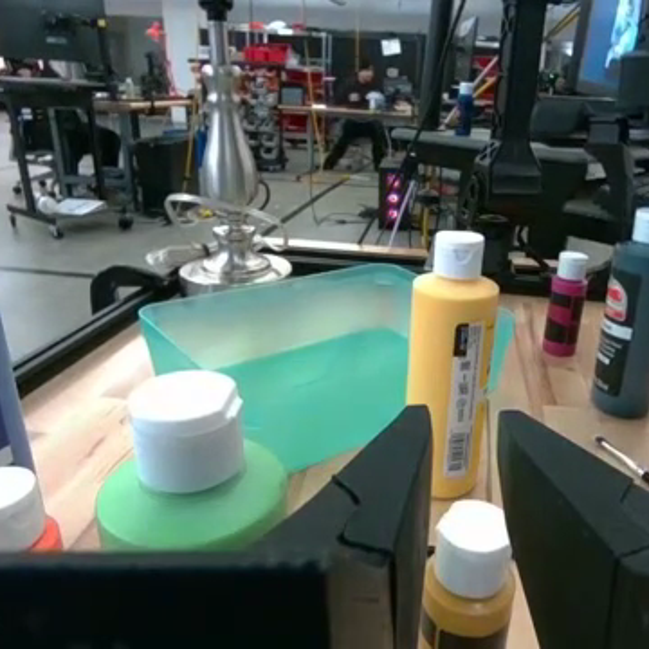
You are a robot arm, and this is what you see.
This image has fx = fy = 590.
Tell me whether the taller yellow bottle located at (453, 294) needs to go down or up in the image to reach the small yellow-bodied bottle located at (469, 579).
Answer:
down
Moving the taller yellow bottle located at (453, 294) so it sits at the small yellow-bodied bottle located at (469, 579): farther from the camera, or closer to the camera?
Answer:
closer
